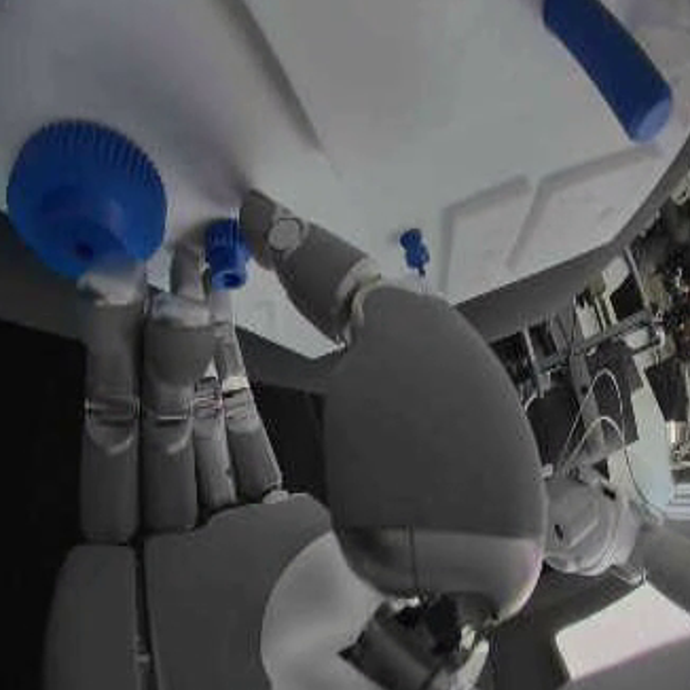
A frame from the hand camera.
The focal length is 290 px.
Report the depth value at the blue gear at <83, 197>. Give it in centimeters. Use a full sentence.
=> The distance between the lens and the blue gear at <83, 197> is 5.6 centimeters.
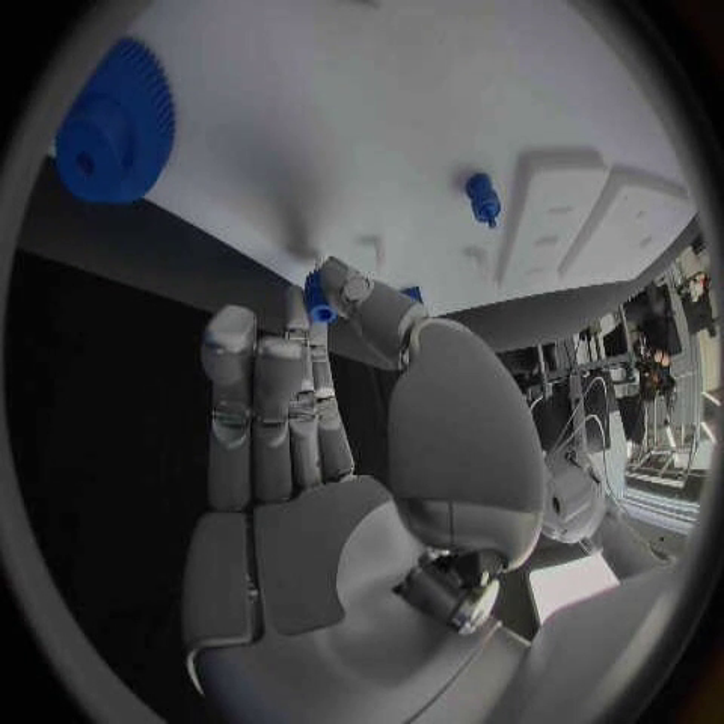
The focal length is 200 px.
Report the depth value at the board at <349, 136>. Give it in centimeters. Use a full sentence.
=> The distance between the lens and the board at <349, 136> is 6.0 centimeters.
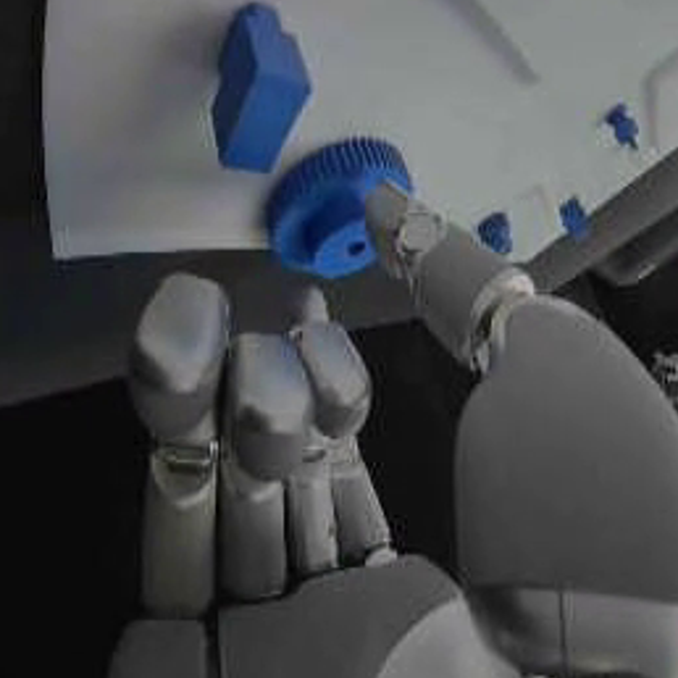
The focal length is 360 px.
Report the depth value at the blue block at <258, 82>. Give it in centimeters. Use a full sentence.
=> The distance between the lens and the blue block at <258, 82> is 5.8 centimeters.
